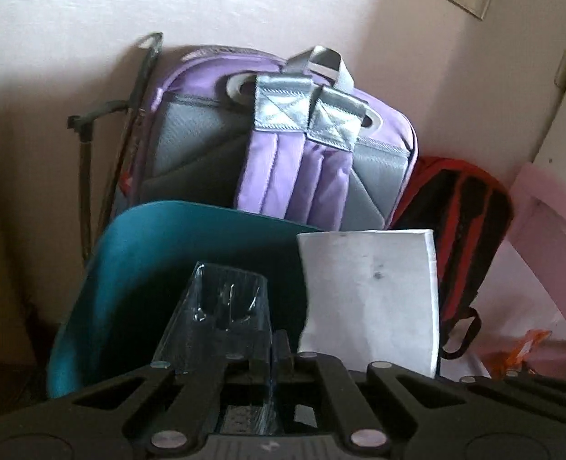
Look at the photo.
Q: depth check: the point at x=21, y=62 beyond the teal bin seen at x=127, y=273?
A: yes
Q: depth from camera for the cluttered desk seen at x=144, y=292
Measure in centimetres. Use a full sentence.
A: This image doesn't seem to have a cluttered desk in it.
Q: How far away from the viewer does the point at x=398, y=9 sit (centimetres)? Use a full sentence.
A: The camera sees the point at x=398, y=9 at a depth of 41.5 centimeters.
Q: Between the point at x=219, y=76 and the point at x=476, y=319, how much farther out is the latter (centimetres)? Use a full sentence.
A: The camera's distance to the point at x=476, y=319 is greater than its distance to the point at x=219, y=76 by 31.3 centimeters.
